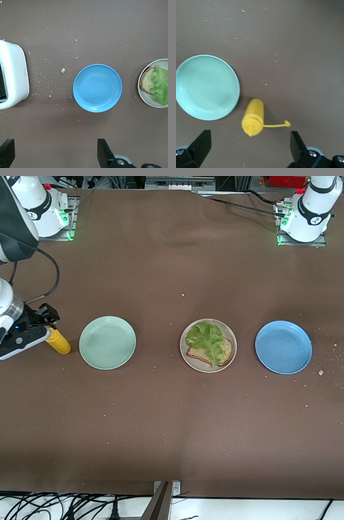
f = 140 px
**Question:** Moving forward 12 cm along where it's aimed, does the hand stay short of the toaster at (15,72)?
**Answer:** Yep.

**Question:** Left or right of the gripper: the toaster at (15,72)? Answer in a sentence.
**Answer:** From the hand's current position, the toaster at (15,72) is to the left.

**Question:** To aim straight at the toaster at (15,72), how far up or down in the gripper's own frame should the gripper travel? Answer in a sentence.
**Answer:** According to the wrist camera, the toaster at (15,72) sits relative to the claw's center line at 8.8 cm up.

